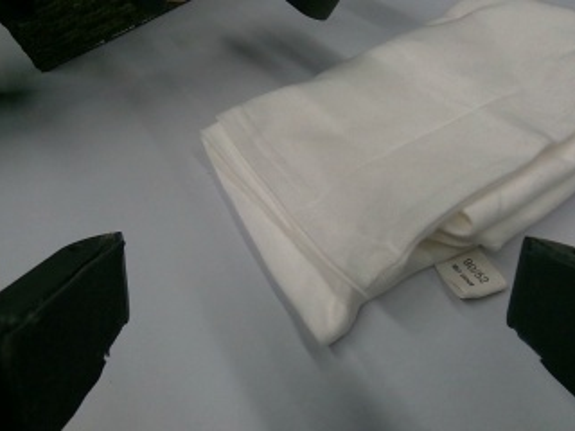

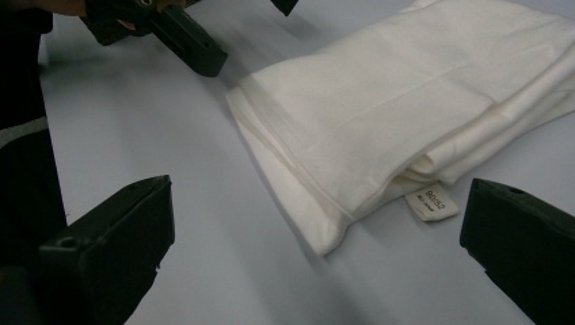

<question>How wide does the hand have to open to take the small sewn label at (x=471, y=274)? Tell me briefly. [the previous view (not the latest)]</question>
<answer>Side to side, the width of the small sewn label at (x=471, y=274) is about 0.021 m.</answer>
